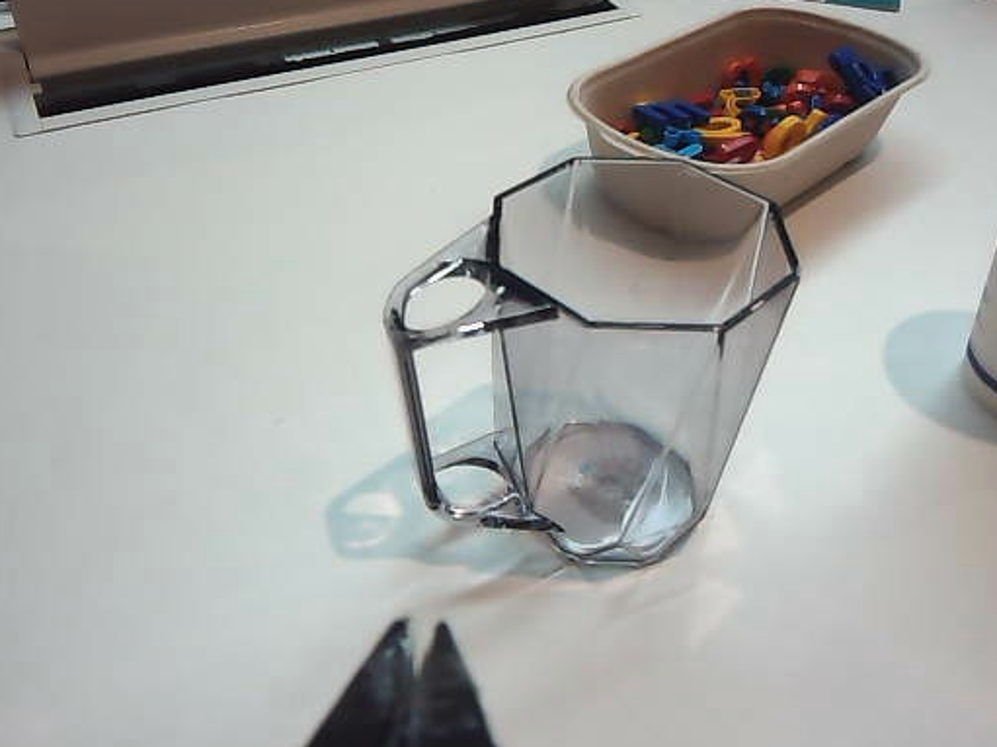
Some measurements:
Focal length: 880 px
Operator: Is the target, the mug at x=633, y=281, left or right of where the fingers are?
Robot: Right
Operator: How far ahead, along the approach direction, is the mug at x=633, y=281 from the gripper fingers, in inches?
Robot: 7.0 in
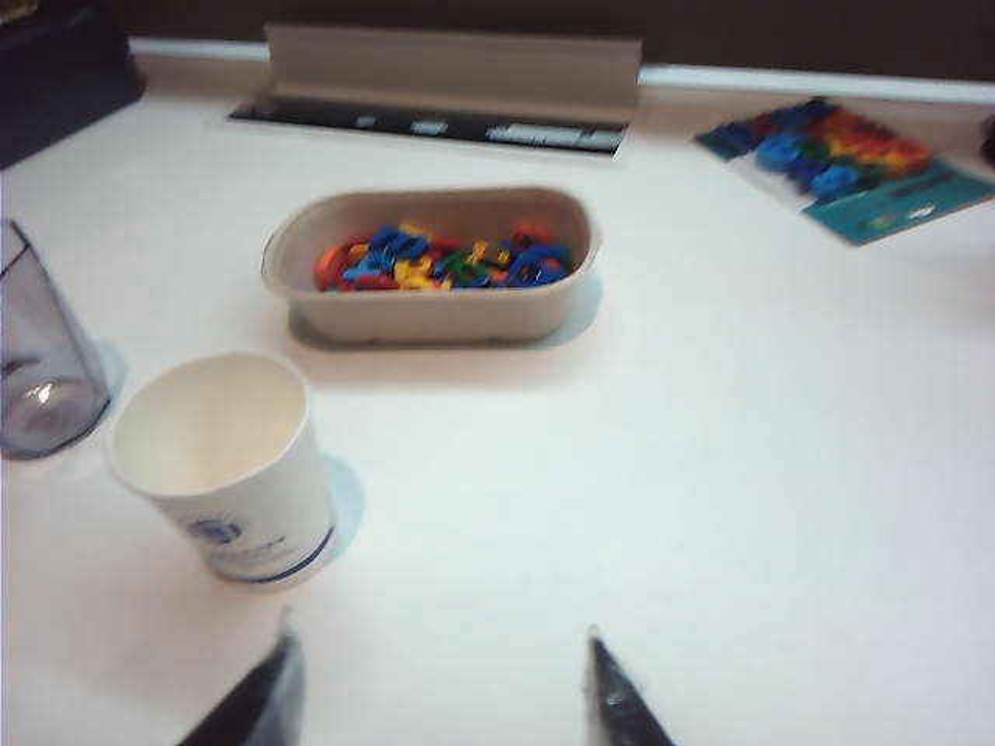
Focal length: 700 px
Operator: Is the target, the paper cup at x=212, y=439, left or right of where the fingers are?
Robot: Left
Operator: How far ahead, along the approach direction, is the paper cup at x=212, y=439 from the gripper fingers, in inches?
Robot: 7.1 in
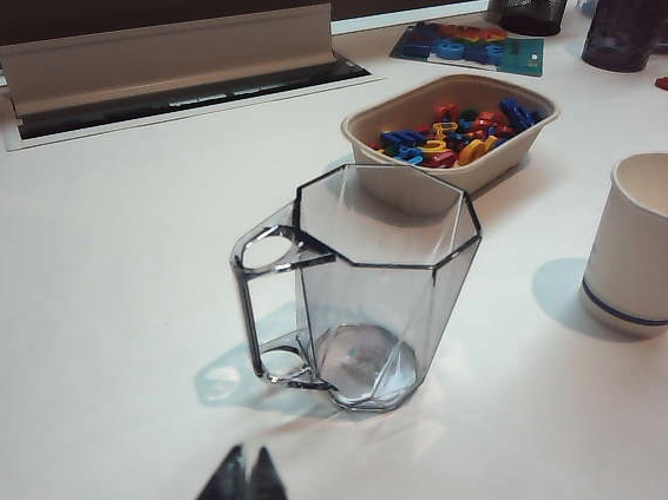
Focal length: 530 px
Operator: Is the target, the mug at x=382, y=238, left or right of where the fingers are?
Robot: Right
Operator: How far ahead, along the approach direction, is the mug at x=382, y=238 from the gripper fingers, in inches?
Robot: 7.0 in
